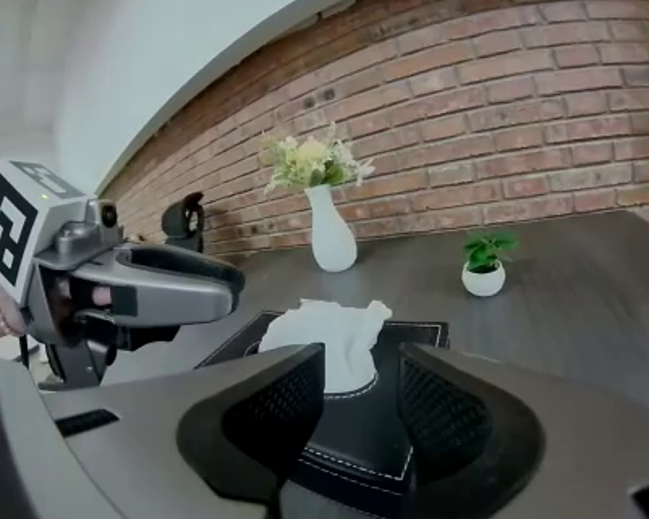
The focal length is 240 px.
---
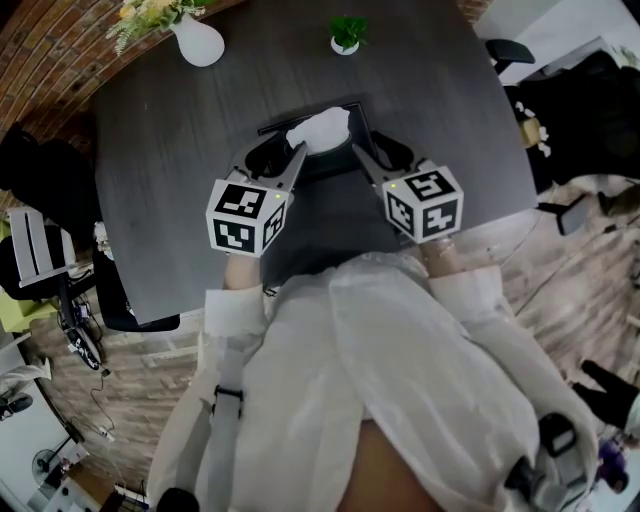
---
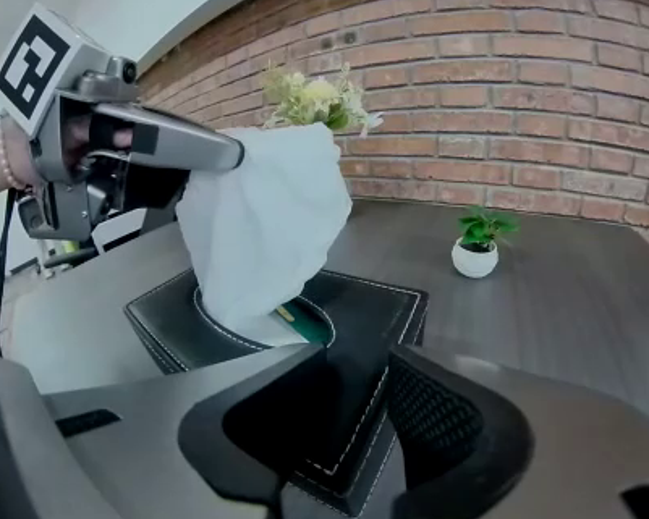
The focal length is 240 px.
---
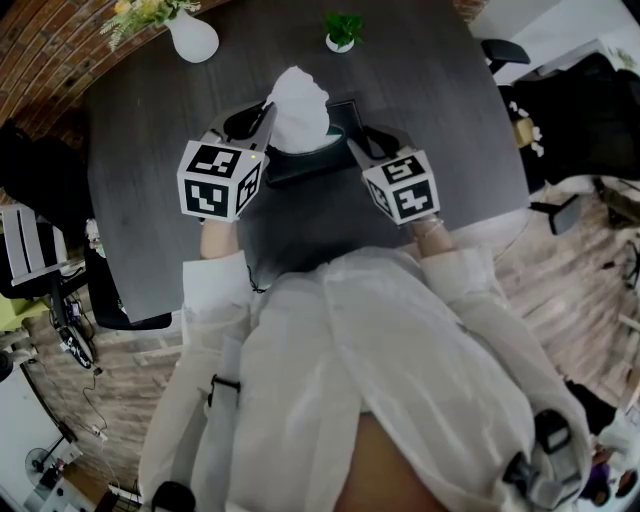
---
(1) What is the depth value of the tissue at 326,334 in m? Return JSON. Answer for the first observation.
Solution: {"answer_m": 0.182}
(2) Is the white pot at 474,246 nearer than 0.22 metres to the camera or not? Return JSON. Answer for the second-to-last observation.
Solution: {"answer": false}
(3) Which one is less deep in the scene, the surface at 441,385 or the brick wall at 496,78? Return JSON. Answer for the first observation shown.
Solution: {"answer": "surface at 441,385"}
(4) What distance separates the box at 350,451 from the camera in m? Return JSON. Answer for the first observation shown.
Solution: {"answer_m": 0.111}
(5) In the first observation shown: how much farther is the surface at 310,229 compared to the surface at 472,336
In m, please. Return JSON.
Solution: {"answer_m": 0.549}
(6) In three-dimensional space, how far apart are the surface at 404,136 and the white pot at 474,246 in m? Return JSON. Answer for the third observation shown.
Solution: {"answer_m": 0.376}
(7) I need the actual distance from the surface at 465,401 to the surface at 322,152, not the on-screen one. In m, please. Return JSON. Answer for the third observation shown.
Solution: {"answer_m": 0.177}
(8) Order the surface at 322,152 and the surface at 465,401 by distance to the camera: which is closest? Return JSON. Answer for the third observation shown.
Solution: {"answer": "surface at 465,401"}
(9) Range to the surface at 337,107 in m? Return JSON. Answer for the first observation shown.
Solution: {"answer_m": 0.590}
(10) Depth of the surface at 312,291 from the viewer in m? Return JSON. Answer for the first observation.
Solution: {"answer_m": 0.511}
